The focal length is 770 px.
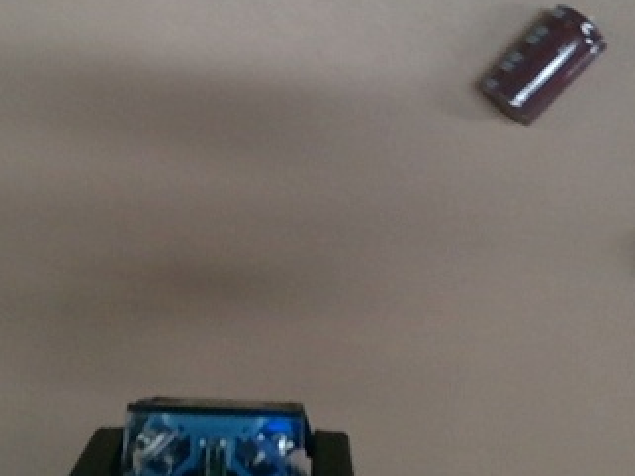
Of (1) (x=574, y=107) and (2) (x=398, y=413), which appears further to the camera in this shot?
(2) (x=398, y=413)

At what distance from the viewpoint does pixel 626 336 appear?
0.418 metres

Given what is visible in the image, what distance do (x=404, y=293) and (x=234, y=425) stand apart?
258mm

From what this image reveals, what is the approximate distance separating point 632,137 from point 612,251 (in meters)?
0.060

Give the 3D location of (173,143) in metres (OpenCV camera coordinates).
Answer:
(-0.070, -0.046, 0.366)

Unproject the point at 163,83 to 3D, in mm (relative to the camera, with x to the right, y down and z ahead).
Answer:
(-73, -73, 357)

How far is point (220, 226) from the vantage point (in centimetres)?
38.0

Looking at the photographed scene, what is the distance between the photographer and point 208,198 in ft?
1.230

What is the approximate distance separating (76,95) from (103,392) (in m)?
0.155

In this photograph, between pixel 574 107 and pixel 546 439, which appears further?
pixel 546 439

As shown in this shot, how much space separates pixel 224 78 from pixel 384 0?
0.084 metres

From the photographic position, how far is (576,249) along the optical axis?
15.78 inches

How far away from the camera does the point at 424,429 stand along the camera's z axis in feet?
1.386

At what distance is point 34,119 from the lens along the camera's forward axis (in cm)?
35.6

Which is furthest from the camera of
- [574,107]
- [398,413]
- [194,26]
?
[398,413]

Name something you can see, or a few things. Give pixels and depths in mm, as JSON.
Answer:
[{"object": "maroon cylinder", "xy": [541, 64], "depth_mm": 347}]

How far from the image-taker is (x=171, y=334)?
0.394 meters

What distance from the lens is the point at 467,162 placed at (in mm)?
382
